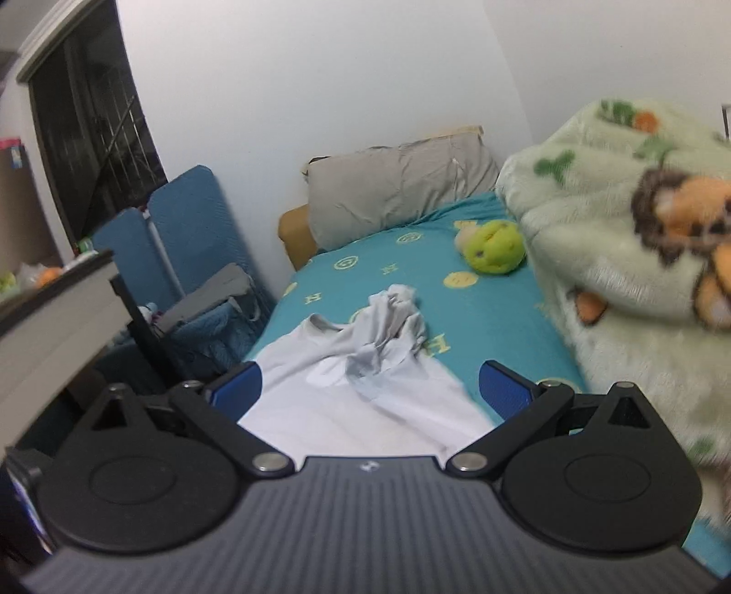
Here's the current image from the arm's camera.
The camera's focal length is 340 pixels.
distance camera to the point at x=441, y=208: 1.070 m
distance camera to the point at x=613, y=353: 0.234 m
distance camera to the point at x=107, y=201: 1.351 m
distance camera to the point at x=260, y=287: 1.360 m
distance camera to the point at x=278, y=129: 1.212 m
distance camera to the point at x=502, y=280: 0.625 m
